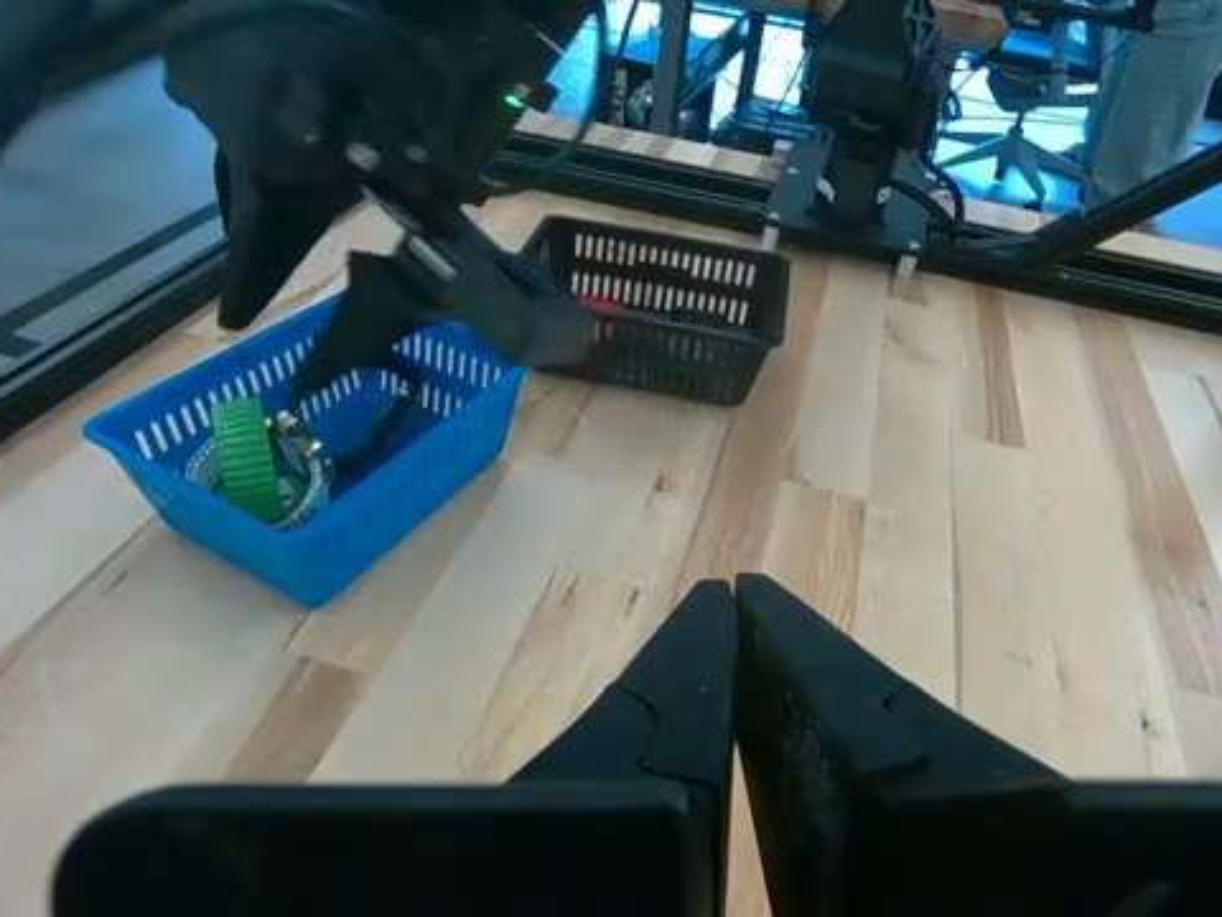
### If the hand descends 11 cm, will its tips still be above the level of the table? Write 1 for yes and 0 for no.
1.

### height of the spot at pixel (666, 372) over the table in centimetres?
1.7

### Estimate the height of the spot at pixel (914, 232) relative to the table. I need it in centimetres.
2.4

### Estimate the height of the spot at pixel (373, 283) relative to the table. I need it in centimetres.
13.2

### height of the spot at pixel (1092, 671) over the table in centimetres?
0.0

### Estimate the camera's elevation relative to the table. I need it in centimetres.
27.0

